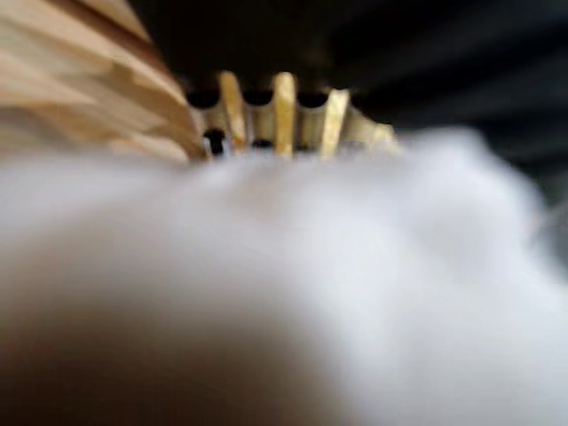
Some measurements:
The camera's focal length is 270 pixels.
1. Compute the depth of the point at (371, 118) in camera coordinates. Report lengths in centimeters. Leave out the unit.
7.0
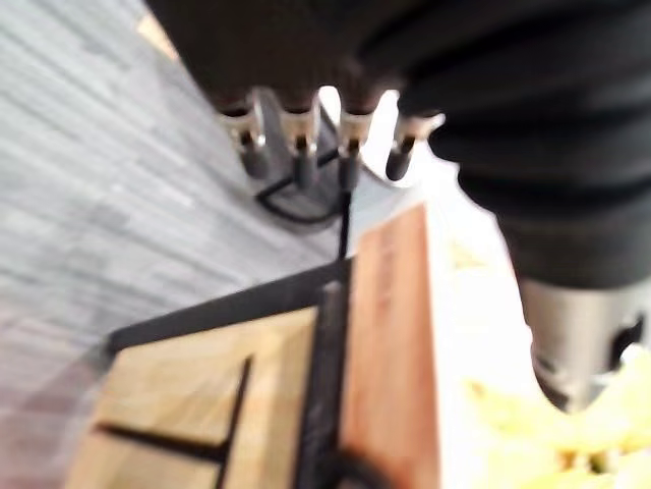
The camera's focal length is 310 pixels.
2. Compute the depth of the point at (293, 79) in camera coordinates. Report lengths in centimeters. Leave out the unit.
7.1
